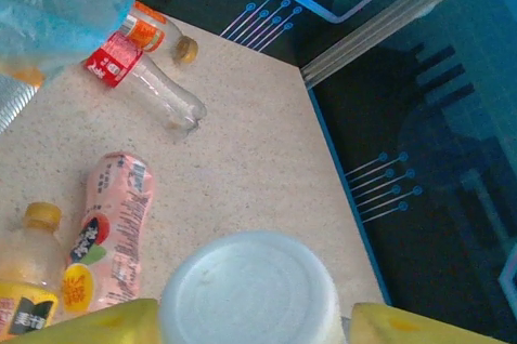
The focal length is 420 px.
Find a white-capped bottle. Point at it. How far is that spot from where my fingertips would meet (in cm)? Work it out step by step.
Where the fingertips would meet: at (253, 322), depth ≈ 9.3 cm
White-capped bottle: at (250, 304), depth ≈ 7.7 cm
Forward = object depth - fingertip depth = 7.7 - 9.3 = -1.6 cm
Right of the fingertips ≈ -0.1 cm
Down from the fingertips ≈ -0.9 cm
Straight-line distance = sqrt(forward^2 + right^2 + down^2) = sqrt((-1.6)^2 + (-0.1)^2 + (-0.9)^2) = 1.8 cm
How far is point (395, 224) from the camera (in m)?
0.854
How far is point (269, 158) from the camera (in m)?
0.743
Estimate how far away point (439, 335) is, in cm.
7.2
